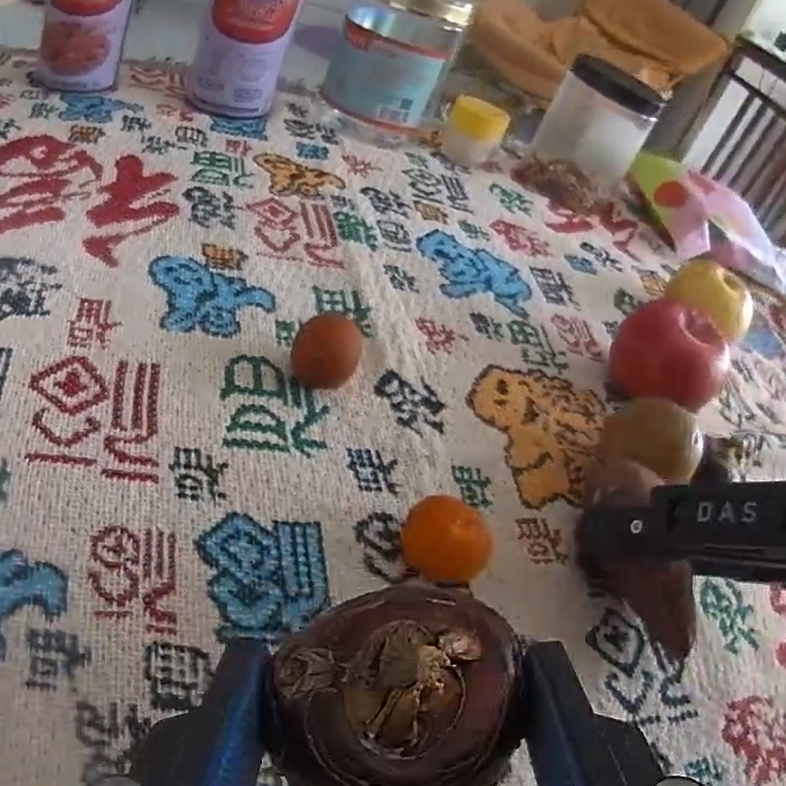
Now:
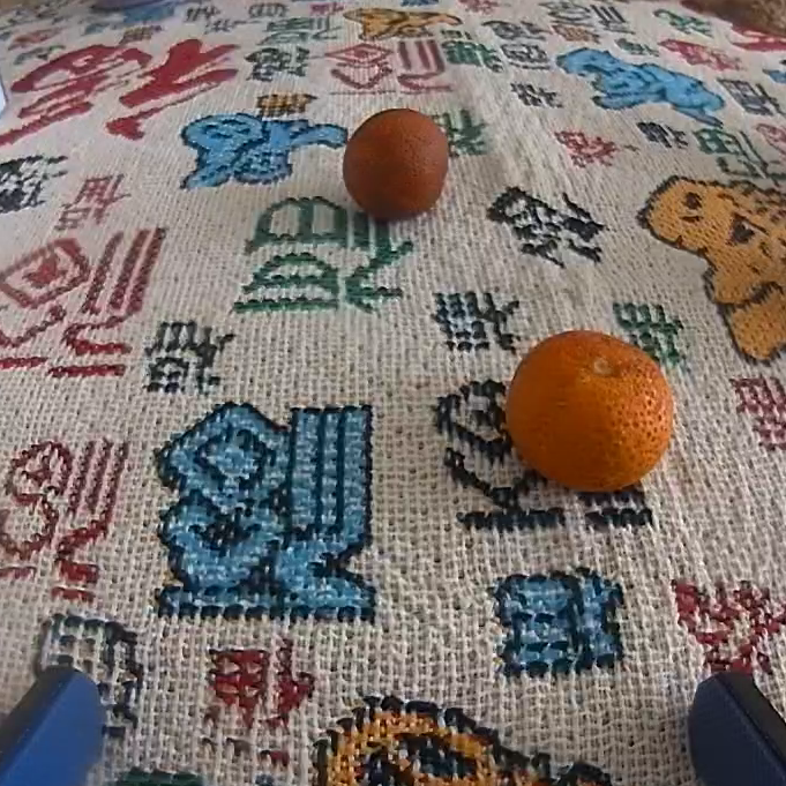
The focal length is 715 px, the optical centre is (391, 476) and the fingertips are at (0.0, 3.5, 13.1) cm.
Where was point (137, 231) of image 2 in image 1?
[138, 362]
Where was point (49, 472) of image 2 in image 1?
[123, 548]
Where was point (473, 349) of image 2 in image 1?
[373, 491]
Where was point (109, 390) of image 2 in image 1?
[151, 493]
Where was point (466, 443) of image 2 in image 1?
[374, 550]
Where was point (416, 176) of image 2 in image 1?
[341, 367]
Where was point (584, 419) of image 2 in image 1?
[449, 550]
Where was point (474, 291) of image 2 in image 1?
[370, 449]
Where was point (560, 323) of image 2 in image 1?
[423, 479]
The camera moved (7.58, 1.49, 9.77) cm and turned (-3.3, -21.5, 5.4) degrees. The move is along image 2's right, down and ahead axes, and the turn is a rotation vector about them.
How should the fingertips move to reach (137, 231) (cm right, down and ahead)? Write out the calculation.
Same point in image 1: (138, 362)
Lens distortion: noticeable, but triangulation still works here
Corrected for the turn = (138, 362) rotated by (3.3, 21.5, -5.4) degrees = (404, 338)
Shift in x = 404 - 137 = 267 px
Pixels from centre = 404 - 391 = 13 px
Depth = (focal length * move right - pixels from centre * move ahead) / shift = (715 * 7.58 - 13 * 9.77) / 267 = (5419.7 - 127.01) / 267 = 5292.69 / 267 = 19.8 cm
Right of the camera ~ -7.7 cm
Down from the camera ~ -7.4 cm
Offset = (right, down, depth) - fingertips = (-7.7, -7.4, 19.8) - (0.0, 3.5, 13.1) = (-7.7, -10.9, 6.7) cm
Between the fingers? no
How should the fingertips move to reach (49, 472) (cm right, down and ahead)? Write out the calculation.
Same point in image 1: (123, 548)
Lens distortion: noticeable, but triangulation still works here
Corrected for the turn = (123, 548) rotated by (3.3, 21.5, -5.4) degrees = (409, 514)
Shift in x = 409 - 49 = 360 px
Pixels from centre = 409 - 391 = 18 px
Depth = (focal length * move right - pixels from centre * move ahead) / shift = (715 * 7.58 - 18 * 9.77) / 360 = (5419.7 - 175.86) / 360 = 5243.84 / 360 = 14.6 cm
Right of the camera ~ -7.6 cm
Down from the camera ~ -0.1 cm
Offset = (right, down, depth) - fingertips = (-7.6, -0.1, 14.6) - (0.0, 3.5, 13.1) = (-7.6, -3.6, 1.5) cm
Between the fingers? no
